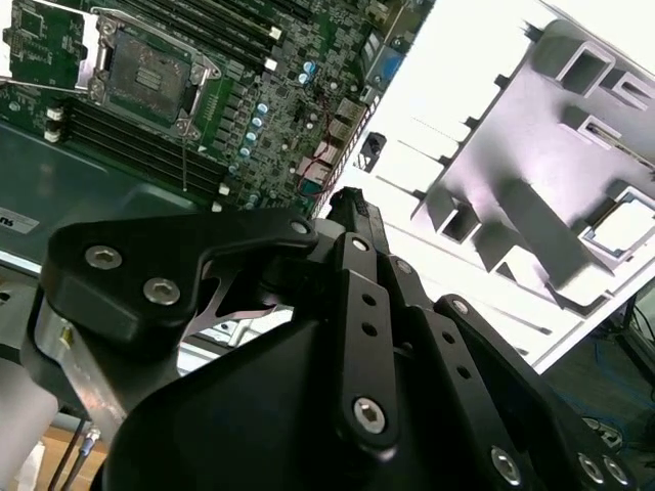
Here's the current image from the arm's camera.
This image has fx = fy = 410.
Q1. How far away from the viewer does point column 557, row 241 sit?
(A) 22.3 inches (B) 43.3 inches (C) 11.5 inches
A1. C

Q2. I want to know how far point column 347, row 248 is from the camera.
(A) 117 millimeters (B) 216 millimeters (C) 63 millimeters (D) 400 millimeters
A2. A

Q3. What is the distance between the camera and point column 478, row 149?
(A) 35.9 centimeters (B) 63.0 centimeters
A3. A

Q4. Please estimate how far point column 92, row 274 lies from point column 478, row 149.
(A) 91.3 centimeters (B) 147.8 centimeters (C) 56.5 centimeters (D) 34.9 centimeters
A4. D

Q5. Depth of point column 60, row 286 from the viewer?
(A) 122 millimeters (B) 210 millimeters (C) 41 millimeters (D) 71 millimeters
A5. D

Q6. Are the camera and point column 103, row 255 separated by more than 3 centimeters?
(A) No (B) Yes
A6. B

